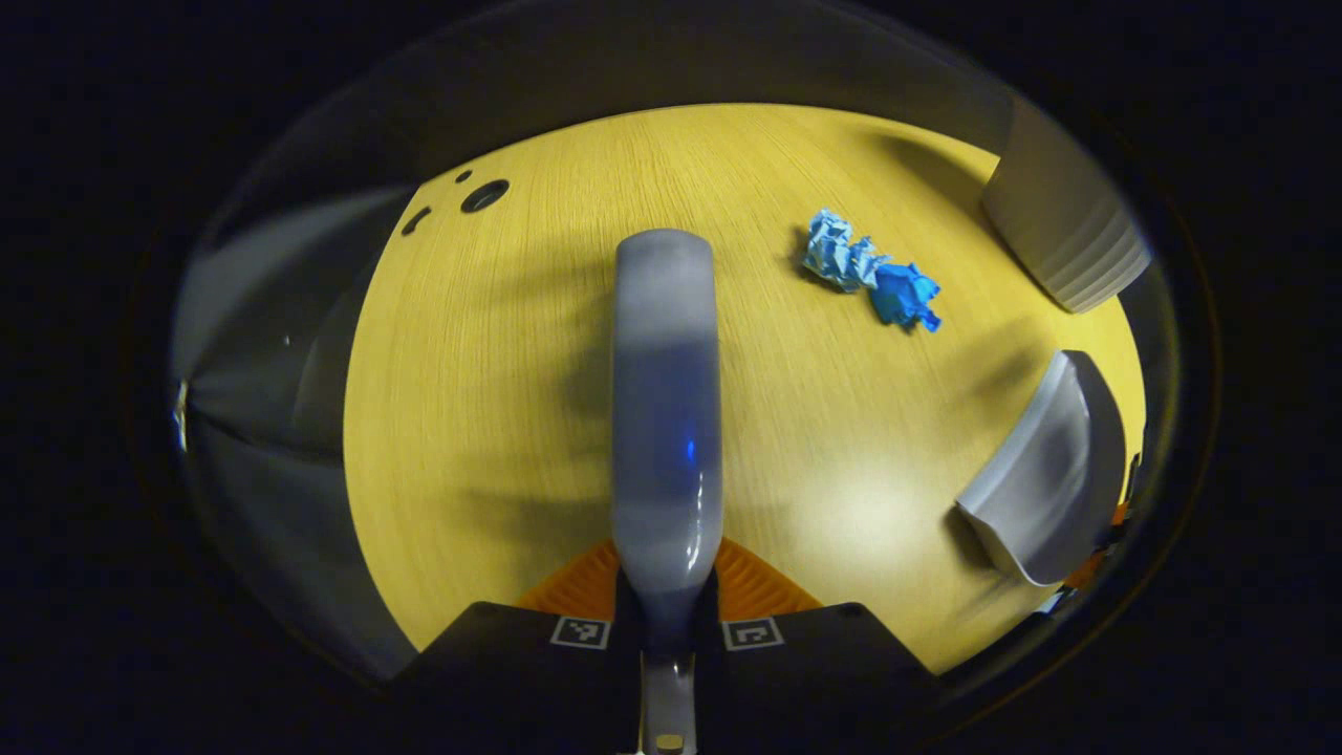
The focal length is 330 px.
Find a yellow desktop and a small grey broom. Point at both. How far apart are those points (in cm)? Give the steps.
Yellow desktop: pixel (503, 419), depth ≈ 17.5 cm
Small grey broom: pixel (666, 398), depth ≈ 11.2 cm
Difference across the image ≈ 9.6 cm
Depth difference = 17.5 − 11.2 = 6.3 cm
Total distance = √(difference across the image² + depth difference²) = √(9.6² + 6.3²) = 11.5 cm
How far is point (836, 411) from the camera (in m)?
0.165
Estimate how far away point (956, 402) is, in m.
0.159
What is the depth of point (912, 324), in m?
0.173
